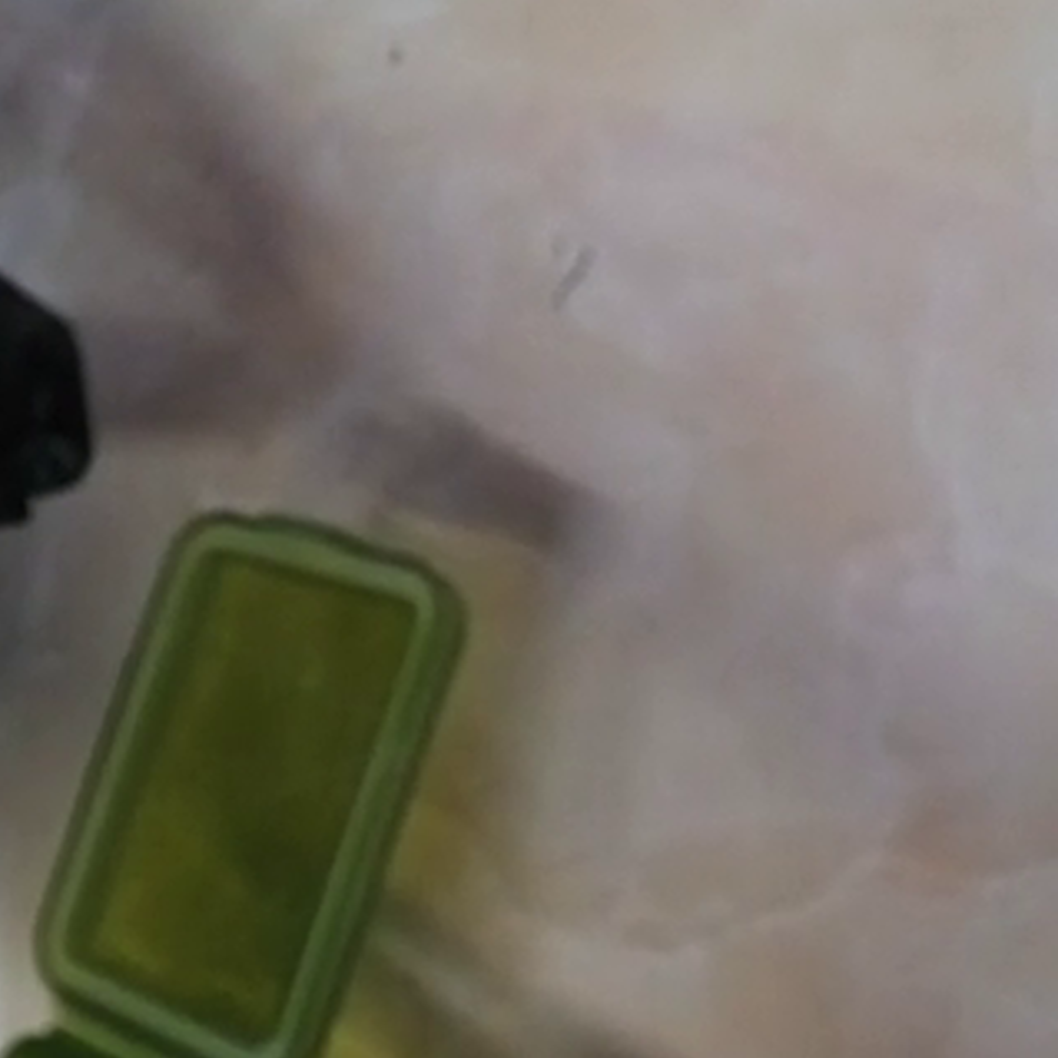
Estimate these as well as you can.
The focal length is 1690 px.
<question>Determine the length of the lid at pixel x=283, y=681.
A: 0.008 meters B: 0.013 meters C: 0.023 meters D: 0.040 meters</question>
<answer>D</answer>
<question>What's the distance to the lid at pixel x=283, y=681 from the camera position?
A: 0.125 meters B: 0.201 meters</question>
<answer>A</answer>
